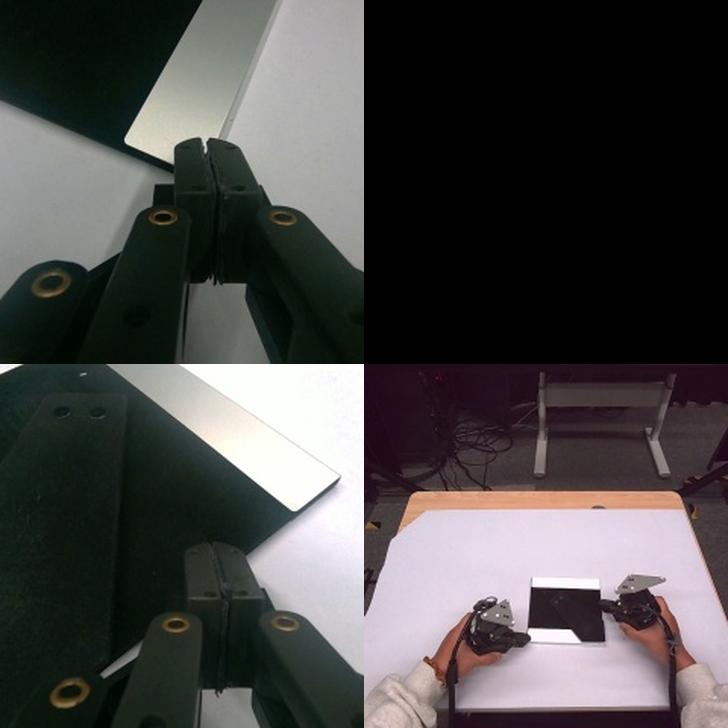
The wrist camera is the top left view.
lens-to-plate at 204,84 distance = 5.1 in
depth at the surface at 187,64 = 5.2 in
the surface at 255,49 depth beyond the surface at 254,197 = 2.5 in
the surface at 241,17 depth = 5.8 in
the surface at 135,99 camera depth = 4.8 in
depth of the surface at 126,106 = 4.7 in
